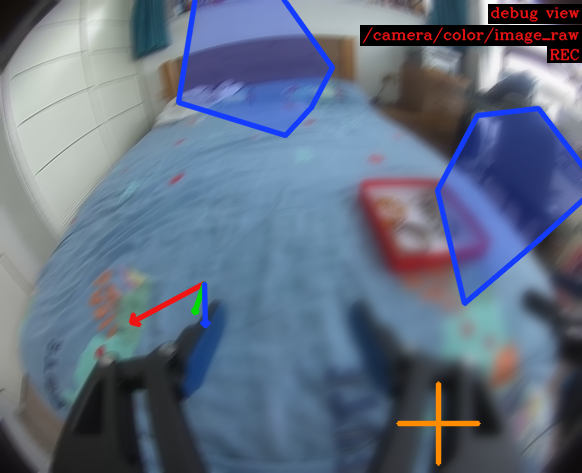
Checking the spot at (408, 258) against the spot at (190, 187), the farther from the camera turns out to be the spot at (190, 187).
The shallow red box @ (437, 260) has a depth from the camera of 28.4 cm.
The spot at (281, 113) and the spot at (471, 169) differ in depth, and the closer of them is the spot at (281, 113).
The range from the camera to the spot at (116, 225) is 42.8 cm.
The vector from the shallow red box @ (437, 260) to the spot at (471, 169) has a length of 194.8 cm.
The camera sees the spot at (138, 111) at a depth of 134.0 cm.
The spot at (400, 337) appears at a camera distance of 23.6 cm.
